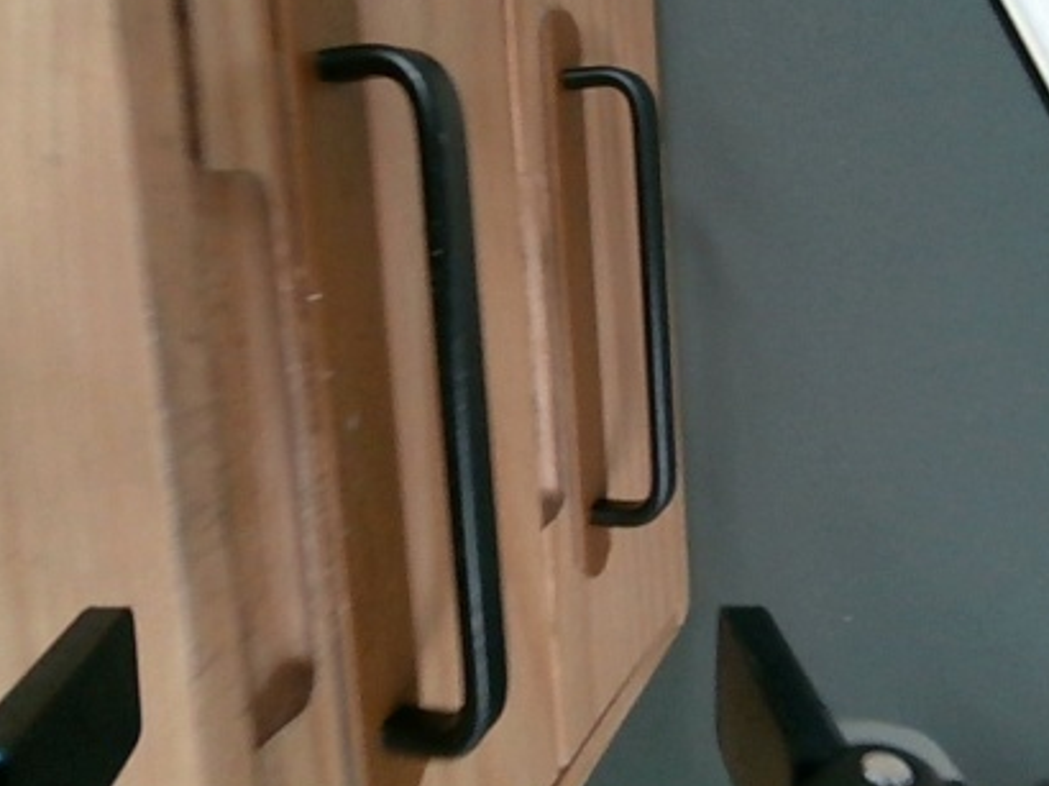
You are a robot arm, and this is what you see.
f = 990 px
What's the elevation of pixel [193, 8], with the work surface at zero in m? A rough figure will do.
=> 0.32 m.
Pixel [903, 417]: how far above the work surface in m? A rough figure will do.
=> 0.00 m.
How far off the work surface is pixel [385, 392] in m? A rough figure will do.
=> 0.27 m.
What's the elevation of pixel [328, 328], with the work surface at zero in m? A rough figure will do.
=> 0.29 m.
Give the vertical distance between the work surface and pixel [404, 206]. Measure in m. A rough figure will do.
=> 0.26 m.
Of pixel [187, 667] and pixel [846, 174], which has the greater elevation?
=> Pixel [187, 667].
